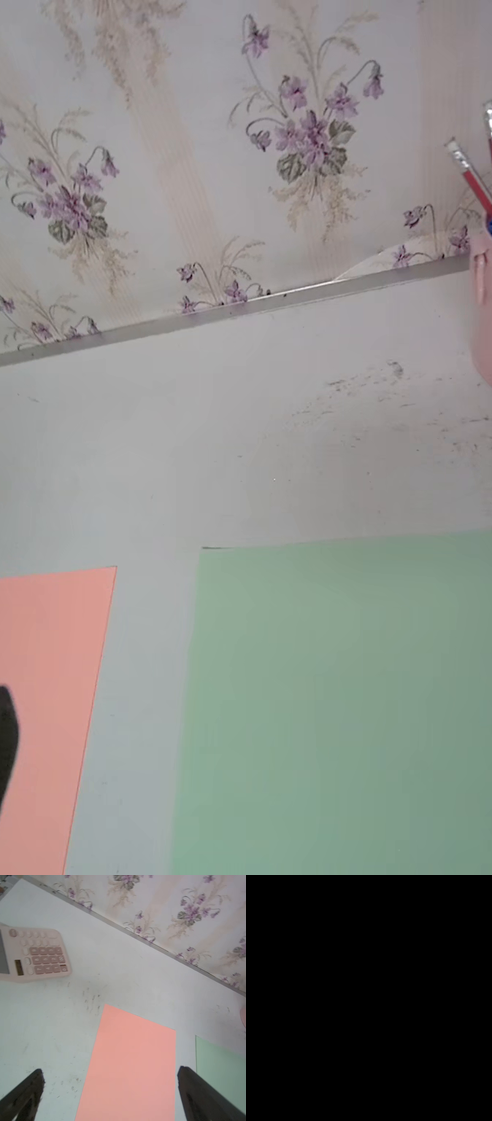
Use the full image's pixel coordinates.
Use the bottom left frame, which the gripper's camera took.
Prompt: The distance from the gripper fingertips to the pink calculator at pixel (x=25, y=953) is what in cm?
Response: 29.3 centimeters

